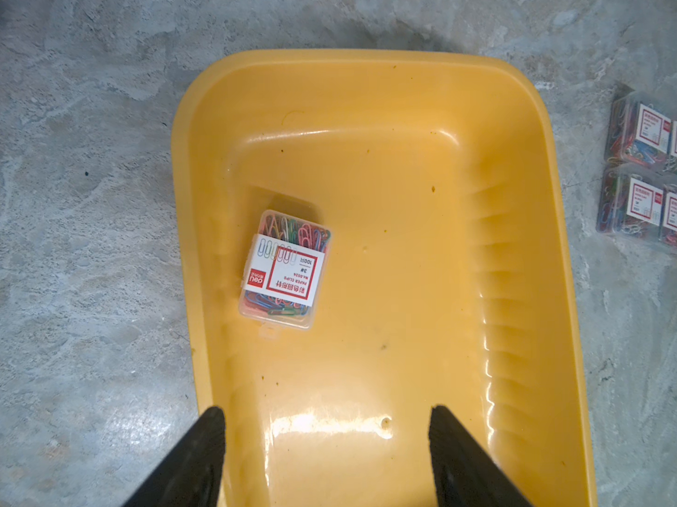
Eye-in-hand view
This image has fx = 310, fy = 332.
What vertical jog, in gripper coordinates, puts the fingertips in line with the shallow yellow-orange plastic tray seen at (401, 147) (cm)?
3.5 cm up
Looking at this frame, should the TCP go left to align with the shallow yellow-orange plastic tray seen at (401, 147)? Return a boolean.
false
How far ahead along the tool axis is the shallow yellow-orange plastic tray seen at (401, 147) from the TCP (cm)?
20.8 cm
